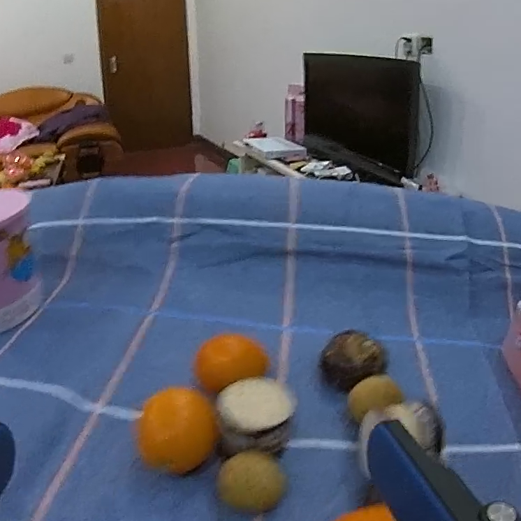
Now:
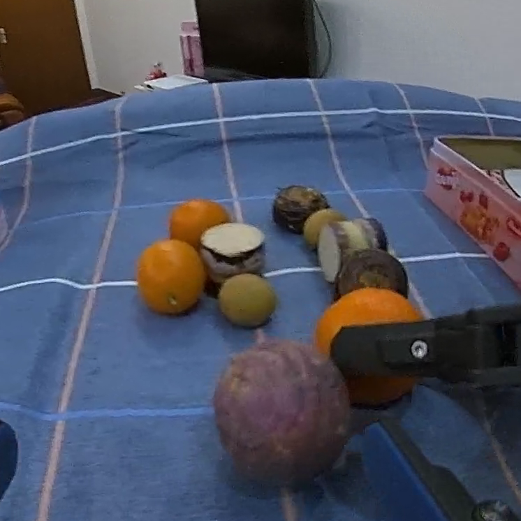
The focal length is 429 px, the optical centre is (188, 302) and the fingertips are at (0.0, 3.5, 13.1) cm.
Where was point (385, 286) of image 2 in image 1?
out of view
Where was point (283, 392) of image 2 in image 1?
out of view
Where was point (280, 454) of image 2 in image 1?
out of view
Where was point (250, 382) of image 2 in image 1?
out of view
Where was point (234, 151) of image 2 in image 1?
[298, 265]
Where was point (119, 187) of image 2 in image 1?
[163, 285]
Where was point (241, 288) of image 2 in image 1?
[242, 476]
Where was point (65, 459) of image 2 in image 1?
out of view
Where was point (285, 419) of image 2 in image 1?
out of view
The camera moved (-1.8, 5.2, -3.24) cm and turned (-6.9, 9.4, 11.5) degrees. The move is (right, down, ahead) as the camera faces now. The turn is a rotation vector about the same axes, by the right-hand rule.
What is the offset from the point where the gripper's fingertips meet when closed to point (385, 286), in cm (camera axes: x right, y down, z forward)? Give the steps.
Same point in image 1: out of view, so can't triangulate
Depth by eye ≈ 18.2 cm
Right of the camera ≈ 9.1 cm
Down from the camera ≈ -0.7 cm
Offset = (right, down, depth) - fingertips = (9.1, -0.7, 18.2) - (0.0, 3.5, 13.1) = (9.1, -4.2, 5.1) cm
Between the fingers? no
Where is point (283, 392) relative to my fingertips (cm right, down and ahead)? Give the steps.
Same point in image 1: out of view, so can't triangulate
Depth by eye ≈ 12.2 cm
Right of the camera = (x - centre x) × depth / focal length = (283 - 188) × 12.2 / 429 = 2.7 cm
Down from the camera = (y - centre y) × depth / focal length = (392 - 302) × 12.2 / 429 = 2.6 cm
Offset = (right, down, depth) - fingertips = (2.7, 2.6, 12.2) - (0.0, 3.5, 13.1) = (2.7, -0.9, -0.9) cm
Between the fingers? maybe
